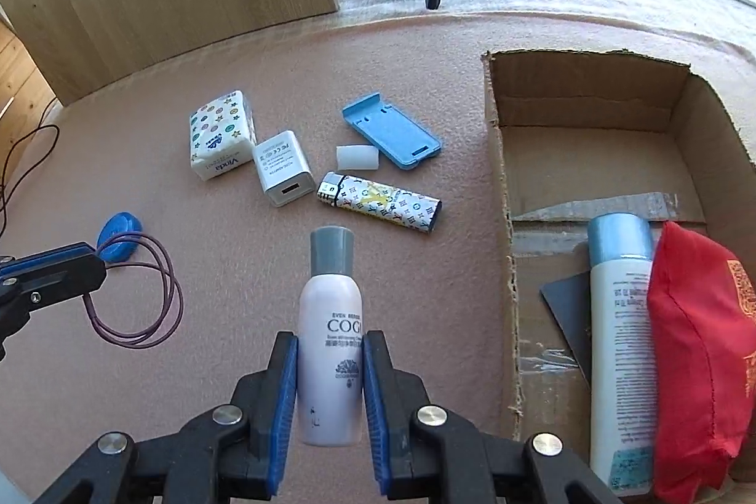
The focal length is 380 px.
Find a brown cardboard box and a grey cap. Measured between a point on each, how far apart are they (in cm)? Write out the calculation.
Brown cardboard box: at (591, 135), depth ≈ 21.1 cm
Grey cap: at (331, 244), depth ≈ 12.3 cm
Offset in the image plane ≈ 19.8 cm
Depth offset = 21.1 - 12.3 = 8.8 cm
Total distance = √(offset in the image plane² + depth offset²) = √(19.8² + 8.8²) = 21.7 cm
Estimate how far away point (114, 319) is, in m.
0.28
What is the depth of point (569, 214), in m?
0.20
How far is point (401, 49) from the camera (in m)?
0.31
